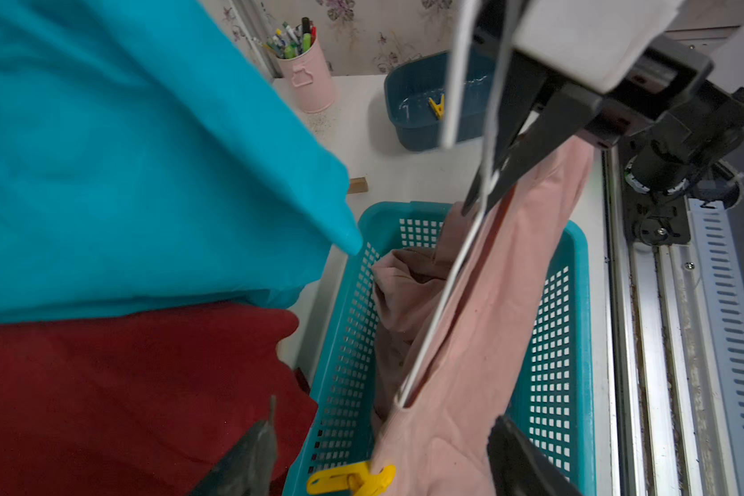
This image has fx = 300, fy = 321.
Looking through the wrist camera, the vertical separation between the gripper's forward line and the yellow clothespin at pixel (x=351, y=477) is 4 inches down.
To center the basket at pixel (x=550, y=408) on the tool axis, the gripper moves 7 inches to the right and 7 inches down.
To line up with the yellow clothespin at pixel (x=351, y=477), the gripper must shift left.
